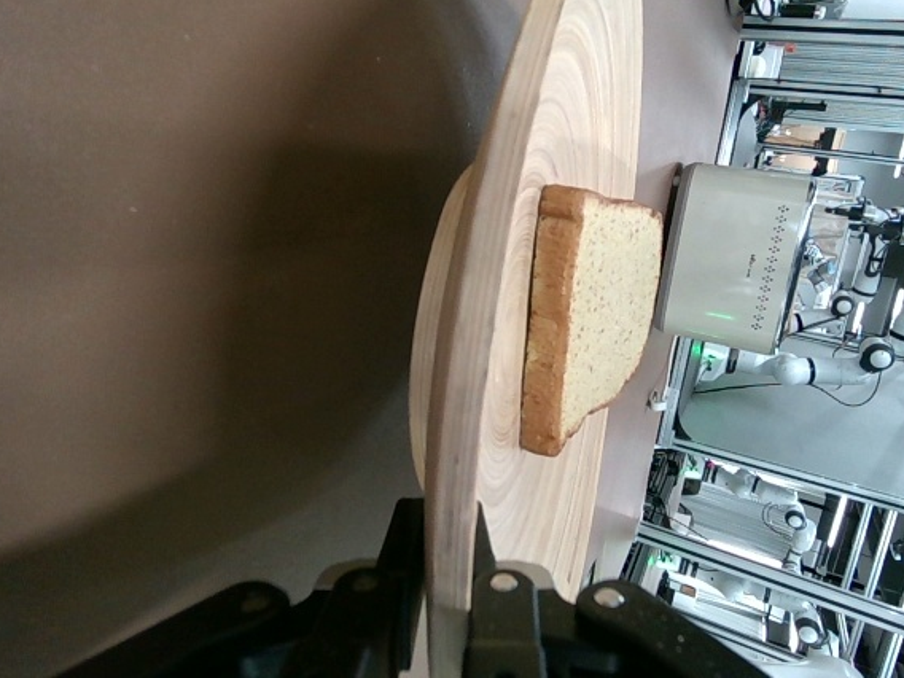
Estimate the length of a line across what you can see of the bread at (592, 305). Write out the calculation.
Real size ≈ 7.8 cm
Edge pixels: (580, 427), (603, 196)
Apparent size = sqrt((603 - 580)^2 + (427 - 196)^2) = 232 px
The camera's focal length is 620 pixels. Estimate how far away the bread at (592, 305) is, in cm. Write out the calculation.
Distance from the camera = focal length * real size / apparent size = 620 * 7.8 / 232 = 20.8 cm
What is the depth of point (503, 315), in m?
0.167
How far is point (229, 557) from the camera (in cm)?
18.0
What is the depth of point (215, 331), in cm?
15.9
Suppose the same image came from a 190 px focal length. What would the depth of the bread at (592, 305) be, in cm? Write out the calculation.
Distance from the camera = focal length * real size / apparent size = 190 * 7.8 / 232 = 6.4 cm
